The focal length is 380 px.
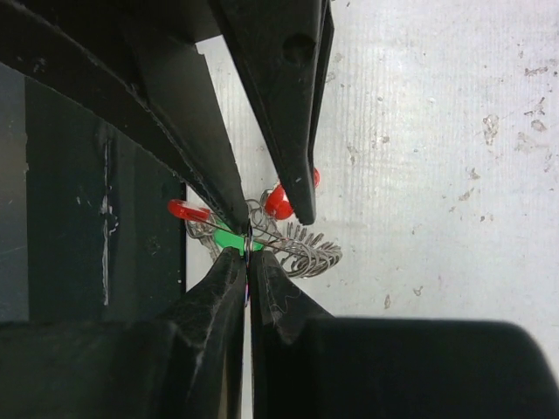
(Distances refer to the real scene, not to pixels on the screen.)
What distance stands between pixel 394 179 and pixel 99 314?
25.8 centimetres

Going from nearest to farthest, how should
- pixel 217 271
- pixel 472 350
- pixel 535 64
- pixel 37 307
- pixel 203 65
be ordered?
pixel 472 350, pixel 217 271, pixel 203 65, pixel 535 64, pixel 37 307

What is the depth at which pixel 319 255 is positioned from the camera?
28.8cm

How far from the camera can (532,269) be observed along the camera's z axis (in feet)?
0.940

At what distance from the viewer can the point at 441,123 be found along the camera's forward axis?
0.932ft

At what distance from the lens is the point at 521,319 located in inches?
11.36

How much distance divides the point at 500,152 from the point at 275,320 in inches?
10.62

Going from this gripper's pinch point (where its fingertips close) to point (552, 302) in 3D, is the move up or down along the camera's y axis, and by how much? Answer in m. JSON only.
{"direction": "down", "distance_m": 0.050}

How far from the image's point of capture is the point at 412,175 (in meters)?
0.287

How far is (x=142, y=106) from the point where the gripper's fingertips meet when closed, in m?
0.072

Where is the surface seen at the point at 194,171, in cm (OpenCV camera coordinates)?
(-2.8, -1.2, 12.1)

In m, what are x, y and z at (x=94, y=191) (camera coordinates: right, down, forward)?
(-0.150, -0.015, 0.298)

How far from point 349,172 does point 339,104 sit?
5.1 cm

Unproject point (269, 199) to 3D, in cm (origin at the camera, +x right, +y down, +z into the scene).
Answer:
(-0.8, -0.8, 28.6)

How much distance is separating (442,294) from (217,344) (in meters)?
0.265

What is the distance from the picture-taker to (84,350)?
3.1 centimetres

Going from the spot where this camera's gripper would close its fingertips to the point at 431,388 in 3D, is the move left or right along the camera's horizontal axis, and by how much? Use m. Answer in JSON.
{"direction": "right", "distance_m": 0.025}

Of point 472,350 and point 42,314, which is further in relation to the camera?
point 42,314

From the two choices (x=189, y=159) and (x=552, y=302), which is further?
(x=552, y=302)

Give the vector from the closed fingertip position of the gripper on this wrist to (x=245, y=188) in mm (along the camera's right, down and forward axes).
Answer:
(-14, -34, 145)

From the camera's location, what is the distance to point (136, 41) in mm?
90

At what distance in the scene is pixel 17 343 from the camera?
3.1 cm

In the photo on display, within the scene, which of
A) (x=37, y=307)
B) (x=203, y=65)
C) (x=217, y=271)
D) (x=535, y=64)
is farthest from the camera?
(x=37, y=307)

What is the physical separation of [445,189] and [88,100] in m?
0.257

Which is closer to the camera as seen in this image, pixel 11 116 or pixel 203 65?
pixel 203 65

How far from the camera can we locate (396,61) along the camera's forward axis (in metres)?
0.283
